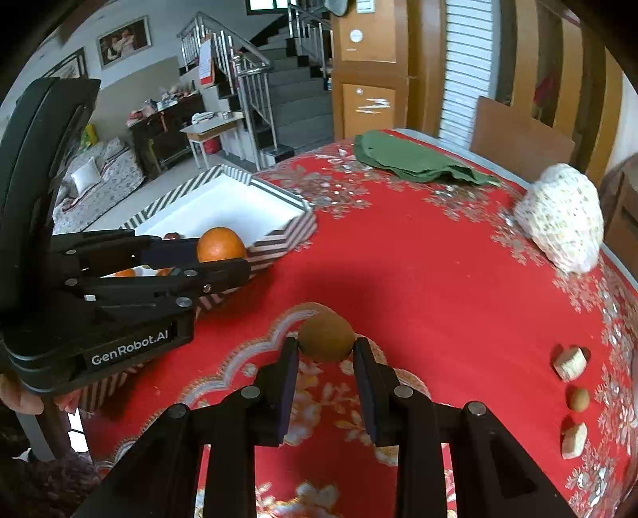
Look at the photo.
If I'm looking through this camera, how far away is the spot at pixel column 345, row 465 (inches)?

Roughly 5.2 in.

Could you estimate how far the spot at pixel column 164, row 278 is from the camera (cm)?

Roughly 9.6 cm.

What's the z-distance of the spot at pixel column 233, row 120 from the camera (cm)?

Roughly 179.9 cm.

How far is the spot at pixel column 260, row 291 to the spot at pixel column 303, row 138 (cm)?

Roughly 232.4 cm.

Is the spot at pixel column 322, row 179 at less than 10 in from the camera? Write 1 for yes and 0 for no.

0

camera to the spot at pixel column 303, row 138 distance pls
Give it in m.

Roughly 2.074 m.

